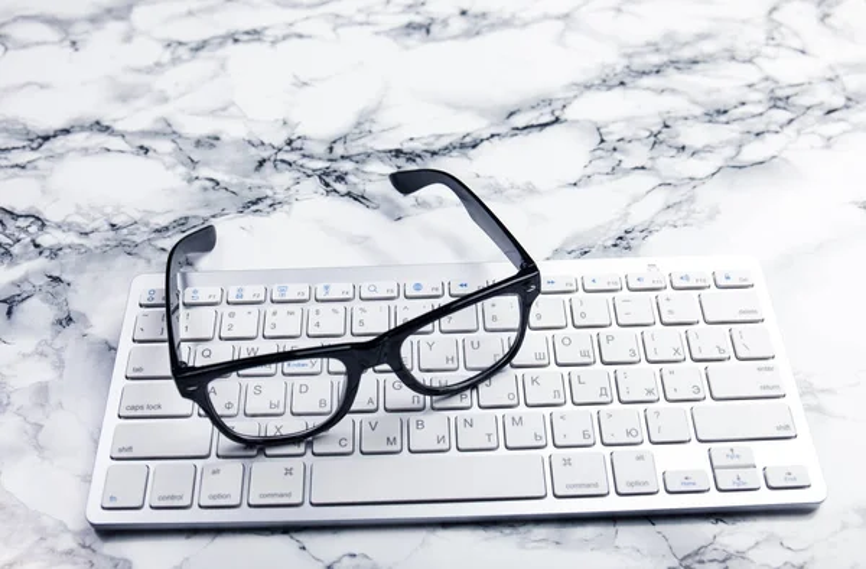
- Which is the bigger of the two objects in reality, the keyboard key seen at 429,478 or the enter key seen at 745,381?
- The keyboard key.
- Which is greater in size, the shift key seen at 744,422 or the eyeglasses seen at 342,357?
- The eyeglasses.
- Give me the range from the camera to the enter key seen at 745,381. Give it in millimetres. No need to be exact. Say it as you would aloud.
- Five hundred seventy millimetres.
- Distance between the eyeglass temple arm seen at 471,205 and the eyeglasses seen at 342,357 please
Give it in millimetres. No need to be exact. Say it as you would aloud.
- One hundred eleven millimetres.
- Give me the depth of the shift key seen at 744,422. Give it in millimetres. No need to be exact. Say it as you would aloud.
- Five hundred sixty millimetres.
